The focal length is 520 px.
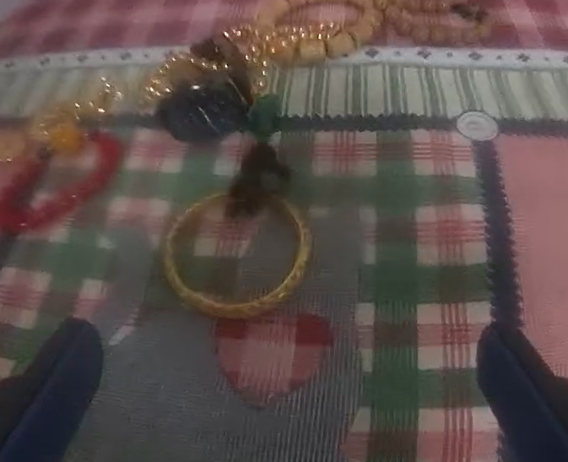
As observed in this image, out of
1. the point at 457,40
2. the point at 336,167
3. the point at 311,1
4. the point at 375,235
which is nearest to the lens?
the point at 375,235

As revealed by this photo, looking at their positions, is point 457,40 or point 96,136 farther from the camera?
point 457,40

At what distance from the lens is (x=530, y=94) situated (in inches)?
10.89

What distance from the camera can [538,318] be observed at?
0.20 meters

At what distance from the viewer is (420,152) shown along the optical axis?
0.844 ft

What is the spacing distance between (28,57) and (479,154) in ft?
1.05

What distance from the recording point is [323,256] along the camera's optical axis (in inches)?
9.09

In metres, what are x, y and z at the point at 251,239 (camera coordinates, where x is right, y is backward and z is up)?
(-0.015, -0.238, -0.004)

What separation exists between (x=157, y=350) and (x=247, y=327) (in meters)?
0.04

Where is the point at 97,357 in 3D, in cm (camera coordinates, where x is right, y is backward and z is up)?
(-4.2, -11.0, -2.9)

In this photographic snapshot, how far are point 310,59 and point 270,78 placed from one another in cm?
2.7

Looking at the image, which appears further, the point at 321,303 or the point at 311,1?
the point at 311,1

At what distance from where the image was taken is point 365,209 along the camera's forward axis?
9.53 inches

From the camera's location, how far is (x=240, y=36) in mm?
316

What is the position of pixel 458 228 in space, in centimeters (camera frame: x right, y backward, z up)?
(8.0, -23.0, 0.0)

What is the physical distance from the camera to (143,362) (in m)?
0.21

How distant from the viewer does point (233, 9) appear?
34.8 cm

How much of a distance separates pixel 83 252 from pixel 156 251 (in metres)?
0.04

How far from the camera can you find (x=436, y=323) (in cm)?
20.7

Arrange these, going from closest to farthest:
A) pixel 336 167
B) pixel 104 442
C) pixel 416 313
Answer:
pixel 104 442, pixel 416 313, pixel 336 167

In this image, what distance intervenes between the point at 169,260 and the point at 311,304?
0.07 metres

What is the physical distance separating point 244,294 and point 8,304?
0.12 metres

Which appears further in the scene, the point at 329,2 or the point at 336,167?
the point at 329,2
